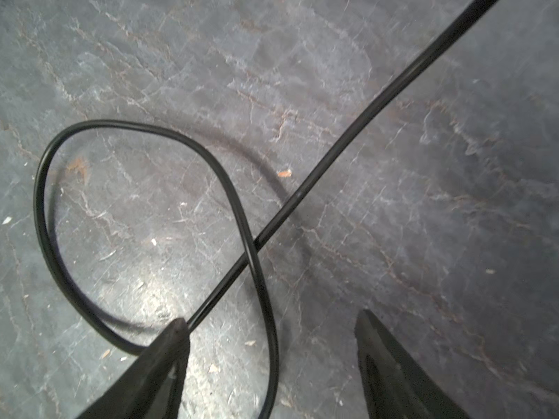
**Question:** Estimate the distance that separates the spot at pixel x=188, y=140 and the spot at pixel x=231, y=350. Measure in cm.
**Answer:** 12.1 centimeters

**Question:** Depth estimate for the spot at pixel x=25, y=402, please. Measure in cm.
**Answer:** 13.3 centimeters

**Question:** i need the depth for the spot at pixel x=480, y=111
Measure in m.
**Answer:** 0.141 meters

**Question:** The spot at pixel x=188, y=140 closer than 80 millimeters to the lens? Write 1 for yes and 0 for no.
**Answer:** 0

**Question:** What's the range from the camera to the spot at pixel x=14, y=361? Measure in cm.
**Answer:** 13.7 centimeters

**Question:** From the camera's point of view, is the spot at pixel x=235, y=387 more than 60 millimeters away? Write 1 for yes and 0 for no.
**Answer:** 1

